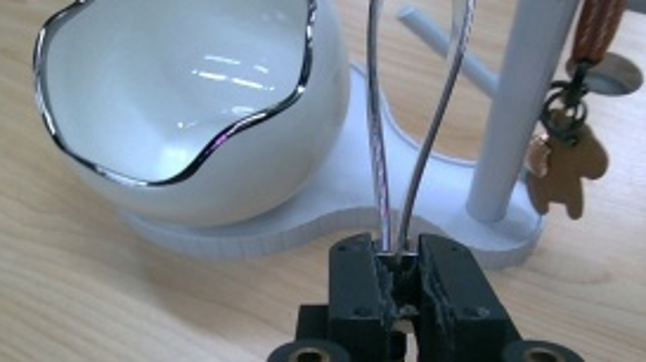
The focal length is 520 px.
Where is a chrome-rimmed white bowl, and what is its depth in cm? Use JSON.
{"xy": [192, 55], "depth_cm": 26.2}
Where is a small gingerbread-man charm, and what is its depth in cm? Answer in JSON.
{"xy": [576, 162], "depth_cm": 21.1}
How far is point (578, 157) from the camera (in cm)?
20.9
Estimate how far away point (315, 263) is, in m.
0.255
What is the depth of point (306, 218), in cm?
25.4
